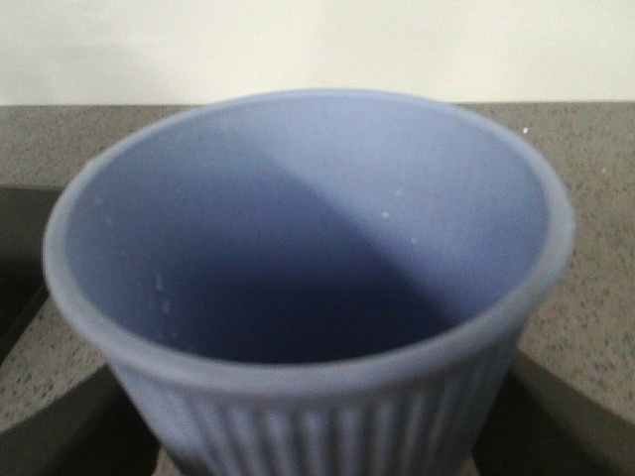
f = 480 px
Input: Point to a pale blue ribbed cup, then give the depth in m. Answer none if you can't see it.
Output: 308,289, 0.145 metres
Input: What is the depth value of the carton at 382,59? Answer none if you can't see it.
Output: none
